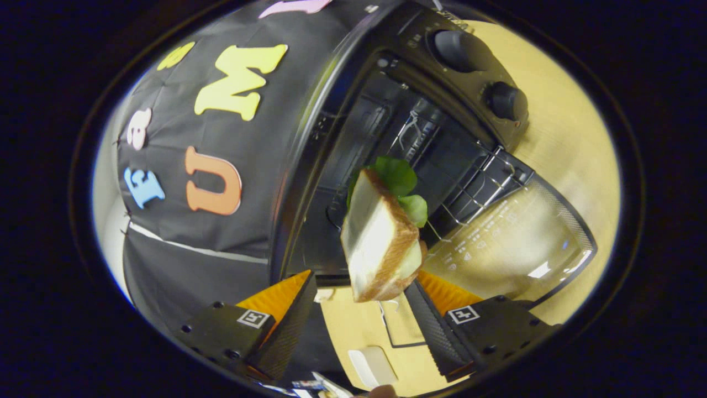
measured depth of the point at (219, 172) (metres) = 0.50
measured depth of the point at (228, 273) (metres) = 0.63
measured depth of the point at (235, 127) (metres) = 0.44
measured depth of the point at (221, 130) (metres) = 0.42
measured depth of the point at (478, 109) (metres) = 0.09
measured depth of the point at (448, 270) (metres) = 0.17
